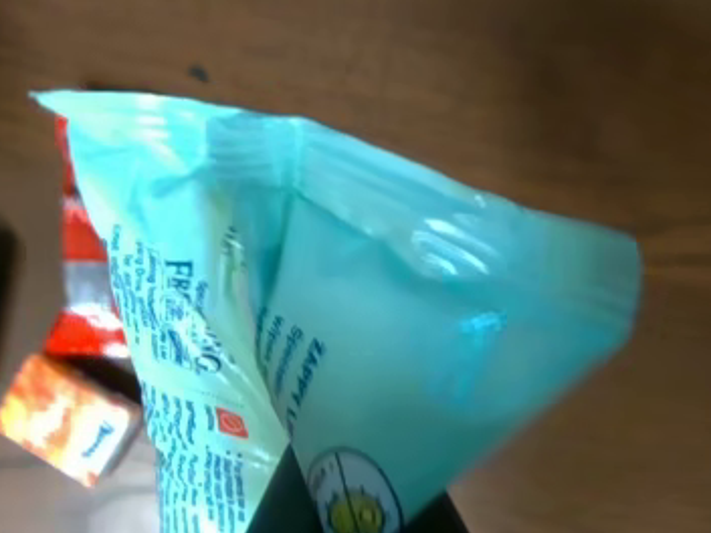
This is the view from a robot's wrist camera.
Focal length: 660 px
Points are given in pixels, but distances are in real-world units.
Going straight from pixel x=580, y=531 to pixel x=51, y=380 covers 0.329 m.
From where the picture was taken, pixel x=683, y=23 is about 0.412 m away.
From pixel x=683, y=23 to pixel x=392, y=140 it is 0.198 m.
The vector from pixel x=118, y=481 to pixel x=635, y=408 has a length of 0.322 m.
